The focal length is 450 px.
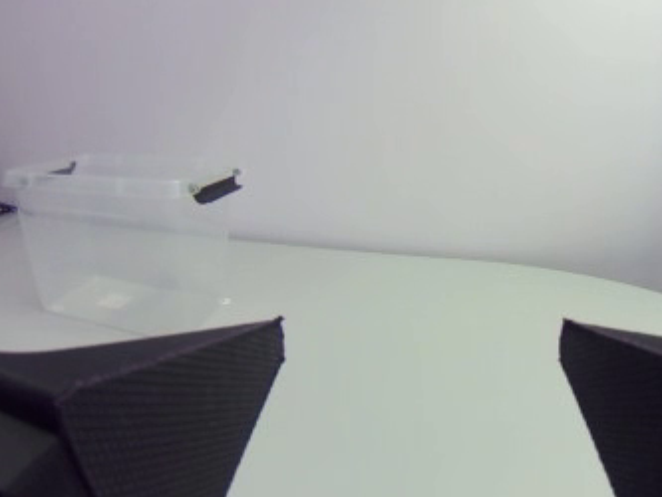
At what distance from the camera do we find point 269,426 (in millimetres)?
357

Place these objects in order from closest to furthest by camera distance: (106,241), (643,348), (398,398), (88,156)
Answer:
1. (643,348)
2. (398,398)
3. (106,241)
4. (88,156)

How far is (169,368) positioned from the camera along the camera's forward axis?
67 millimetres

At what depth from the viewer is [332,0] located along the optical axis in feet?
2.270

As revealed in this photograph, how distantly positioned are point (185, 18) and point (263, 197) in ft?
1.233

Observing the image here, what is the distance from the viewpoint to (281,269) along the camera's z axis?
0.709 m

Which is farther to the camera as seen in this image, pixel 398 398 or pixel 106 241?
pixel 106 241

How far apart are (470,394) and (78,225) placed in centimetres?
44.2

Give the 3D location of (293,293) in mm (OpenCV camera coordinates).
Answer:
(-53, 62, 628)

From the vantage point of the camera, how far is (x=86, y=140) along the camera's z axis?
86.4 centimetres

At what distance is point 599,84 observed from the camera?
64.5 cm

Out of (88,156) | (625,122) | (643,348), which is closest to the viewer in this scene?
(643,348)

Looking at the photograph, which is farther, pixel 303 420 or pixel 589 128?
pixel 589 128

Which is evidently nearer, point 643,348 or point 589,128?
point 643,348

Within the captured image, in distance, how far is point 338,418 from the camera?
1.219 feet

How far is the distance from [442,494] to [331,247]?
22.93 inches

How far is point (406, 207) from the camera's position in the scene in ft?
2.562

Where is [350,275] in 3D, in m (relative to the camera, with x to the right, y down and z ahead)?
(0.030, 0.041, 0.696)

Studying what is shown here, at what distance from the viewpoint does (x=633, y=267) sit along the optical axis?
2.405 ft

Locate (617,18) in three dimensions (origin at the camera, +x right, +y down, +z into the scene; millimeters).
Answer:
(485, -405, 599)

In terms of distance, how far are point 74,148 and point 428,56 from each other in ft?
2.522

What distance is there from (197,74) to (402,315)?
0.570 m

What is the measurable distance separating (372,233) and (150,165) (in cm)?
40.5
